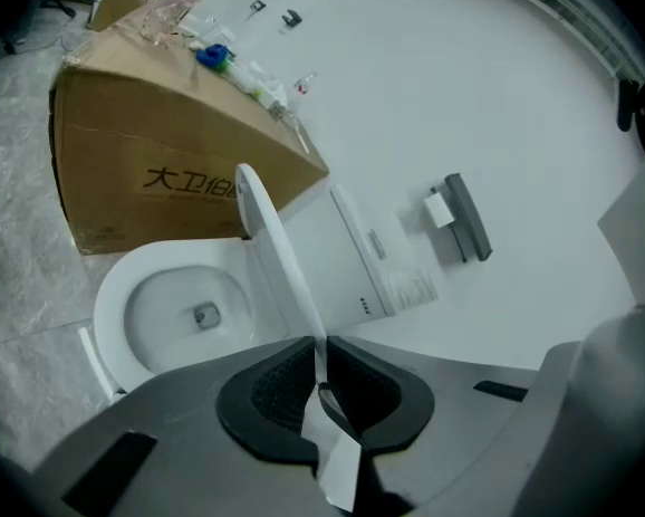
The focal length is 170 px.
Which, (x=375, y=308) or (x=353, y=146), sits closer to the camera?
(x=375, y=308)

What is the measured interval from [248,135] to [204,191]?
0.23 meters

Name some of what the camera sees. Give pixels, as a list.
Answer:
- open bowl [173, 309]

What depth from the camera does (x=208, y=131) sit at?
0.858 feet

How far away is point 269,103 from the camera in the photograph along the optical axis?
436mm

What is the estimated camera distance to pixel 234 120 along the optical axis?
0.887ft

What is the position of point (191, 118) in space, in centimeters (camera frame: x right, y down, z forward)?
(-25.0, -26.9, 21.4)

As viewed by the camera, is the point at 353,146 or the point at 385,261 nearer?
the point at 385,261

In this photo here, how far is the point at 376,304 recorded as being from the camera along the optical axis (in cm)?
38.3

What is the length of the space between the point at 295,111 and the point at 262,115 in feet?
1.47

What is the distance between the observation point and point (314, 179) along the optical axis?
0.66 meters

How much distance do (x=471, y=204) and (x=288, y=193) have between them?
2.250ft

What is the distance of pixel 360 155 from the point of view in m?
0.60

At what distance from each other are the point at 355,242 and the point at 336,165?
444 millimetres

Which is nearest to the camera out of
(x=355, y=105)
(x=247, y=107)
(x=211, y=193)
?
(x=247, y=107)

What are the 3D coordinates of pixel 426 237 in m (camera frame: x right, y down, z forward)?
(0.374, -0.075, 0.550)

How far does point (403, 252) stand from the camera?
59.5 centimetres

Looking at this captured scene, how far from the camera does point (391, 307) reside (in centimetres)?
36.9
